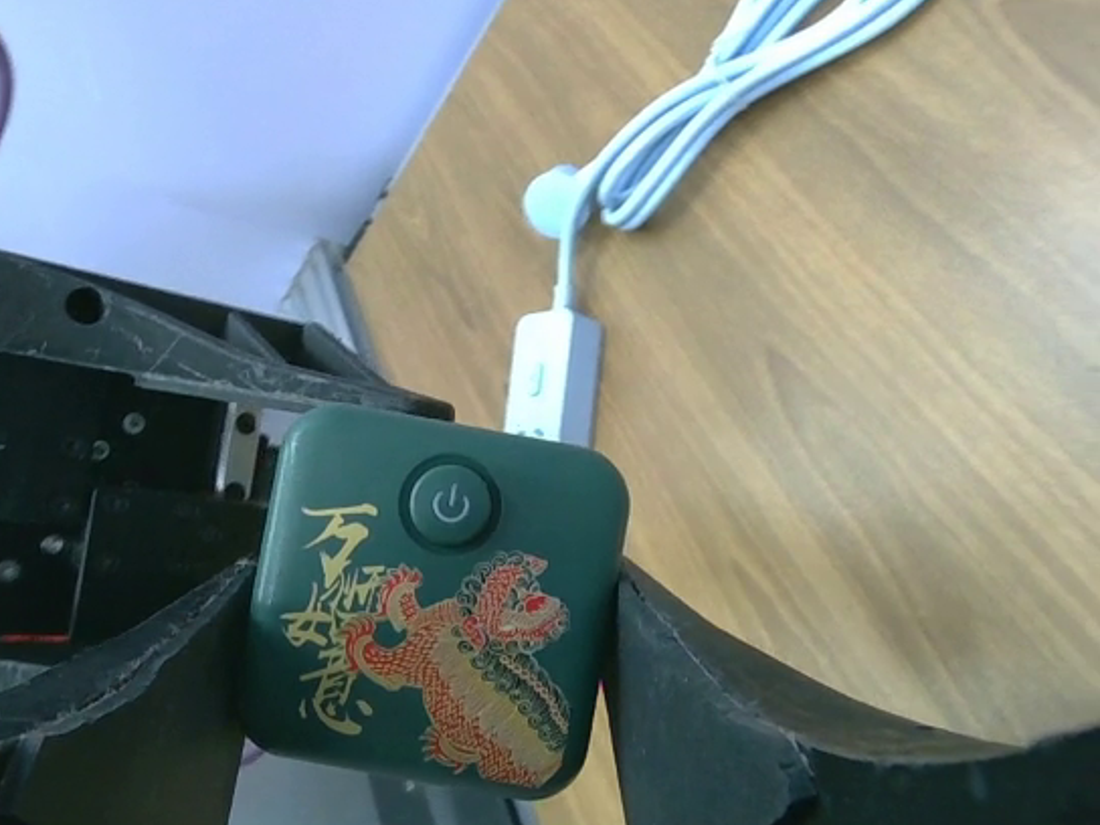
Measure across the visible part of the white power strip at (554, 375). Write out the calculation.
True size ≈ 5.0 cm
Edges: (510, 370), (596, 380)
Apparent size = √((596 - 510)² + (380 - 370)²) = 87 px
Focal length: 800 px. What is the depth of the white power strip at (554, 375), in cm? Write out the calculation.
Distance = focal length × true size / apparent size = 800 × 5.0 / 87 = 46.0 cm
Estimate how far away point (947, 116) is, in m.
0.303
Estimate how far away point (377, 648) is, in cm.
12.3
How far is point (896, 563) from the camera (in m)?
0.300
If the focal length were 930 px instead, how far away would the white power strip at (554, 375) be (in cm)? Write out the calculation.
Distance = focal length × true size / apparent size = 930 × 5.0 / 87 = 53.4 cm
